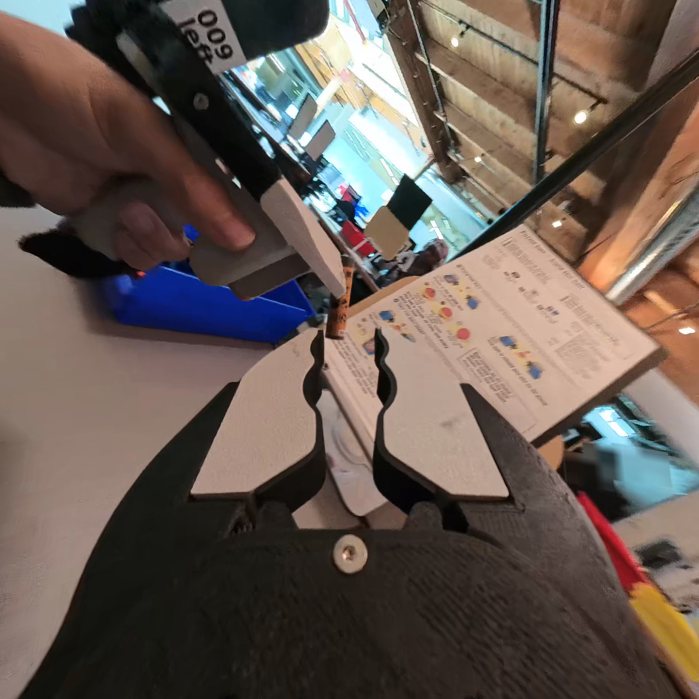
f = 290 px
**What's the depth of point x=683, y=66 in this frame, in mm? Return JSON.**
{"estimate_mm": 608}

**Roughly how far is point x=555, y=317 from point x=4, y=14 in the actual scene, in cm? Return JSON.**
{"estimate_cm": 56.5}

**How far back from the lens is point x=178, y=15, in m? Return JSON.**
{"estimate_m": 0.138}

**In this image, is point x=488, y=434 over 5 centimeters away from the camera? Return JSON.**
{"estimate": true}

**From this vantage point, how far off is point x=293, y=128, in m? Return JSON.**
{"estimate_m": 2.475}

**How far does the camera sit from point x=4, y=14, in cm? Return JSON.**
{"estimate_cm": 10.7}

